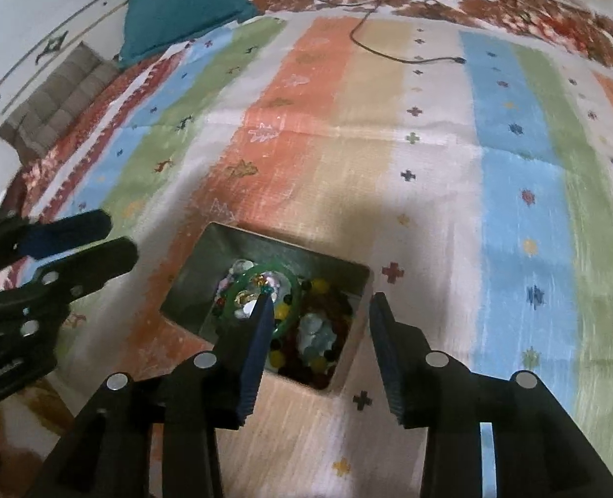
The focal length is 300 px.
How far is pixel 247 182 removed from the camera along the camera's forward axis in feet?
1.112

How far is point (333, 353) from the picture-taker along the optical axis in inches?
9.29

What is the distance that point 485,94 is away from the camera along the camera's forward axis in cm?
34.9

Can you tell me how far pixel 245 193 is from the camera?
0.331 m

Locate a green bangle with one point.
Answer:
(293, 310)

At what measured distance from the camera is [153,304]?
280 millimetres

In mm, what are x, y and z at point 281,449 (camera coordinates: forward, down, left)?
(200, 157, 22)

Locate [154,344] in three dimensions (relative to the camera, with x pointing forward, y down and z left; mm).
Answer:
(261, 94, 149)

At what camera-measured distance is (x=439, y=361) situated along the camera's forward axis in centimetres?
7.5

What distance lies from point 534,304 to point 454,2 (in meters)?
0.748

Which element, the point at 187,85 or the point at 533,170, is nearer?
the point at 533,170

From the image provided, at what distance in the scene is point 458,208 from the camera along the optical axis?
0.905 ft

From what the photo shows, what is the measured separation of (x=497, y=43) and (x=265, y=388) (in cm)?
69.9

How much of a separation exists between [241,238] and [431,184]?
20.0 centimetres

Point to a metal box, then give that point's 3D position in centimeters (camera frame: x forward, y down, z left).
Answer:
[209,264], at (25.6, 1.4, 8.5)

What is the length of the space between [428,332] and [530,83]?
459mm

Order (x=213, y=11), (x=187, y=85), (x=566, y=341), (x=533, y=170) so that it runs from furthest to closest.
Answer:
(x=213, y=11)
(x=187, y=85)
(x=533, y=170)
(x=566, y=341)

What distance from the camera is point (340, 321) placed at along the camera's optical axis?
24.5 centimetres
